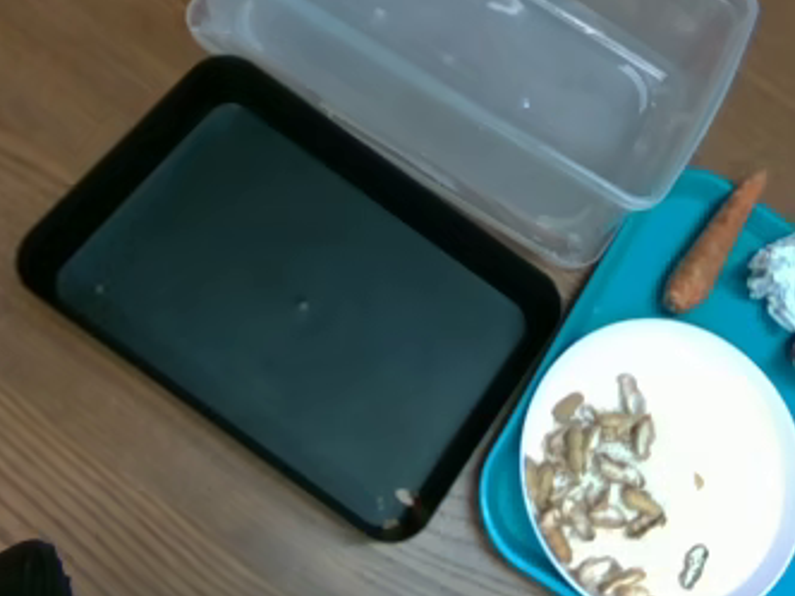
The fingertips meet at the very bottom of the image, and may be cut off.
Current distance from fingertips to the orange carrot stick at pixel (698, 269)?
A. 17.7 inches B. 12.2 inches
A. 17.7 inches
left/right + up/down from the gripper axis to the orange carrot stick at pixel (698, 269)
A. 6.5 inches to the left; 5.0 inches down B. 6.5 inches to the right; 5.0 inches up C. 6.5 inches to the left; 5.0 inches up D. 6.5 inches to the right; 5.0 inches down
D. 6.5 inches to the right; 5.0 inches down
